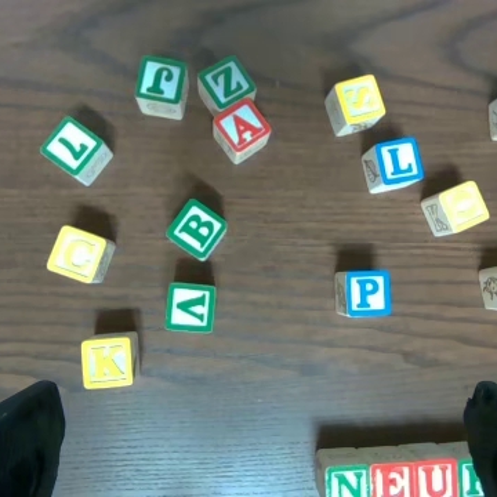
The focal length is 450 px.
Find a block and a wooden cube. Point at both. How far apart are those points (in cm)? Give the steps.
Block: at (75, 149), depth ≈ 28.7 cm
Wooden cube: at (355, 104), depth ≈ 30.9 cm
Offset in the image plane ≈ 18.8 cm
Depth offset = 30.9 - 28.7 = 2.2 cm
Total distance = sqrt(offset in the image plane^2 + depth offset^2) = sqrt(18.8^2 + 2.2^2) = 18.9 cm
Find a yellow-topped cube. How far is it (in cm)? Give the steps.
Location: (109, 352)
Edge pixels: (109, 334), (109, 387)
Span in pixels = 387 - 334 = 53 px
True span ≈ 3.3 cm
Distance = focal length * true span / span in pixels = 450 * 3.3 / 53 = 28.0 cm
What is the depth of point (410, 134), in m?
0.344
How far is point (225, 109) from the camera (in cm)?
30.0
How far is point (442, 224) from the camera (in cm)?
32.1
